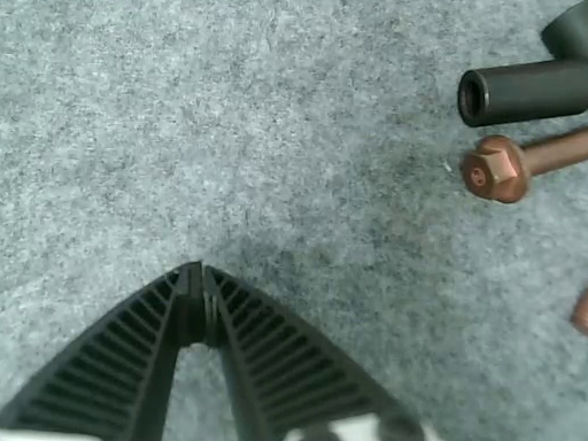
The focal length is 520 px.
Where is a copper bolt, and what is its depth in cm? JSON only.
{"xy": [500, 170], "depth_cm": 14.8}
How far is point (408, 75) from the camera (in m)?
0.175
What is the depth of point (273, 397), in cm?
8.3
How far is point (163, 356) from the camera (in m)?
0.098
